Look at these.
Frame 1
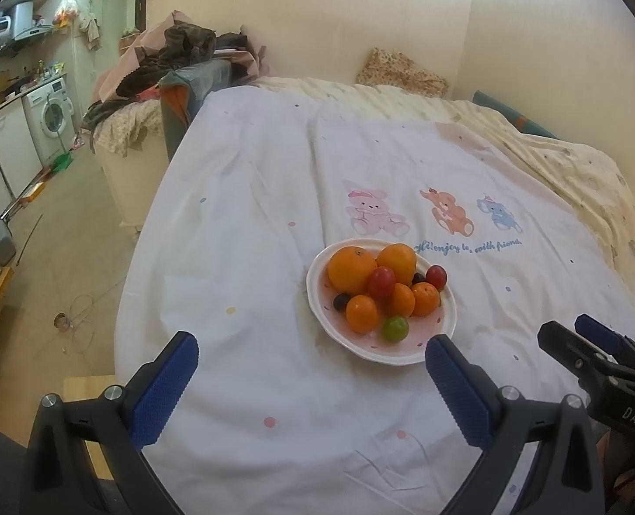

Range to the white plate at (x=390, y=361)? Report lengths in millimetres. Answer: Estimated at 249 mm.
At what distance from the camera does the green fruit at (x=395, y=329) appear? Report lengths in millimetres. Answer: The green fruit at (x=395, y=329) sits about 284 mm away.
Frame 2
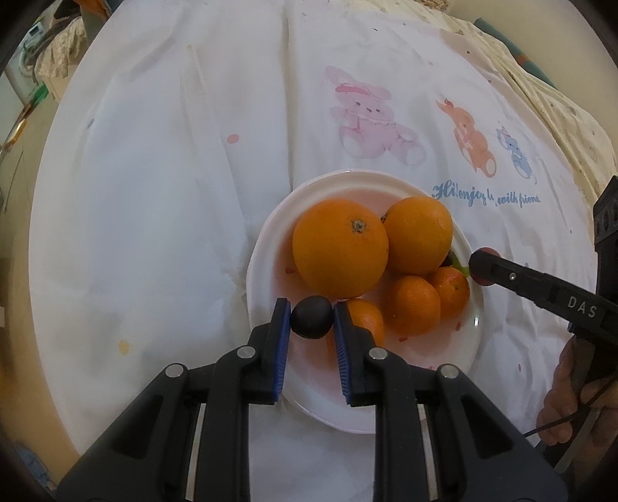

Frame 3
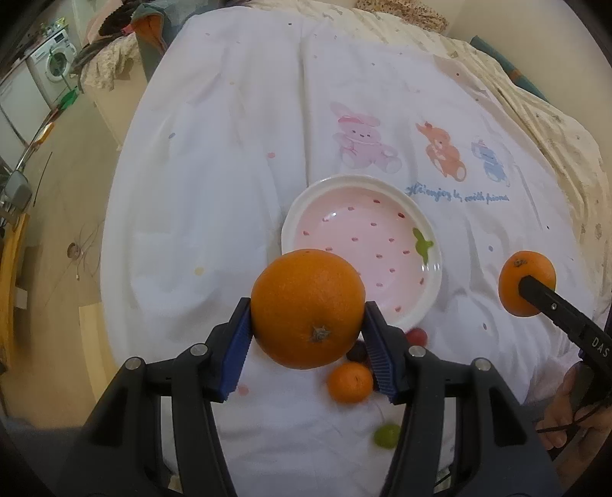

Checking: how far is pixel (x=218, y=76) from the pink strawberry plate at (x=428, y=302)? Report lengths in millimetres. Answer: Roughly 467 mm in a straight line.
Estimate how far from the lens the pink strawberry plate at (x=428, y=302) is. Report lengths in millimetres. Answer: About 240 mm.
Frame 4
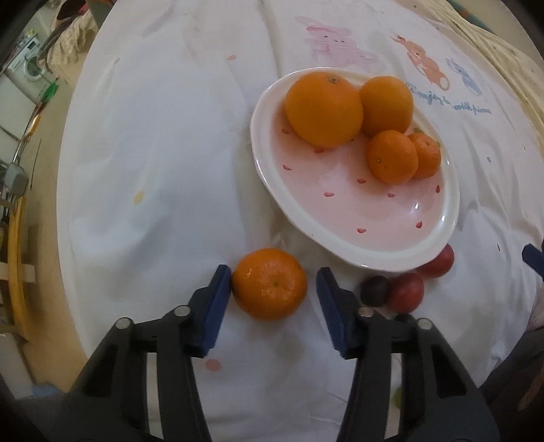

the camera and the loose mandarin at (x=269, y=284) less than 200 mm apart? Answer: yes
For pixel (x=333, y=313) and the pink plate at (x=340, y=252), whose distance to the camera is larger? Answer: The more distant is the pink plate at (x=340, y=252).
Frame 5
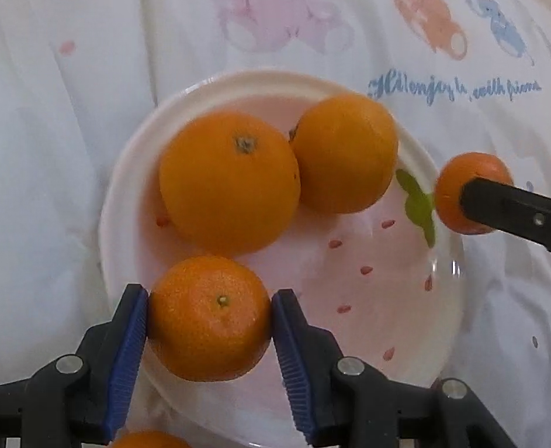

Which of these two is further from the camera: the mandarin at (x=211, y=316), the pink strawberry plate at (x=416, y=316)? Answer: The farther one is the pink strawberry plate.
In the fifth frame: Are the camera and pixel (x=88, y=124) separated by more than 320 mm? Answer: no
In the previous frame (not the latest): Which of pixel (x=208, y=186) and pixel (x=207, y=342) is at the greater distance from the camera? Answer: Pixel (x=208, y=186) lies farther out.
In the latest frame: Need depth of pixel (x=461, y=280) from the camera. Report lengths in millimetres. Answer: Its depth is about 192 mm.
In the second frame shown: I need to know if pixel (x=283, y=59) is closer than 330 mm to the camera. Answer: yes
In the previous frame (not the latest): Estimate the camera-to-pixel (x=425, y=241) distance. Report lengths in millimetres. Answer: Maybe 131 mm.
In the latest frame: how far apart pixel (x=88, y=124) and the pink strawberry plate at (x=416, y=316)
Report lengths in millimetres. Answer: Looks like 204 mm.
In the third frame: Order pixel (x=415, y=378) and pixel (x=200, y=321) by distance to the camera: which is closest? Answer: Pixel (x=415, y=378), it seems.
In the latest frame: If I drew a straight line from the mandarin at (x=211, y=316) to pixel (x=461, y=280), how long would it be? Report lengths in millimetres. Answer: They're about 158 mm apart.
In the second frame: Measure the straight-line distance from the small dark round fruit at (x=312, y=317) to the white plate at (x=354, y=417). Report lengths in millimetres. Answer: My estimate is 77 mm.
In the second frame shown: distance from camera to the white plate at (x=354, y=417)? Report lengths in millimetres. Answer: Estimated at 120 mm.
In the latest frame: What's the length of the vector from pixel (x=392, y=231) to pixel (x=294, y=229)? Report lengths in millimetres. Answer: approx 65 mm
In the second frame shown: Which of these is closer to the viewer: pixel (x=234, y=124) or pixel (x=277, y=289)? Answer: Pixel (x=277, y=289) sits closer.
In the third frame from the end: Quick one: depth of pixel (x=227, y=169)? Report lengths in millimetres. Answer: 267 mm, roughly.
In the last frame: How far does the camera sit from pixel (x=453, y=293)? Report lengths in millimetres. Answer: It's about 191 mm away.
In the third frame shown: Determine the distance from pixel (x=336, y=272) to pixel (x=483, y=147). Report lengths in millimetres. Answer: The distance is about 550 mm.
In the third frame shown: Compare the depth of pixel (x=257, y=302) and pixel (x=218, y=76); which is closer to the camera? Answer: Pixel (x=257, y=302) is nearer the lens.
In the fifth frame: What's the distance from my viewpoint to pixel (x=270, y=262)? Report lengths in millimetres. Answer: Around 182 mm.
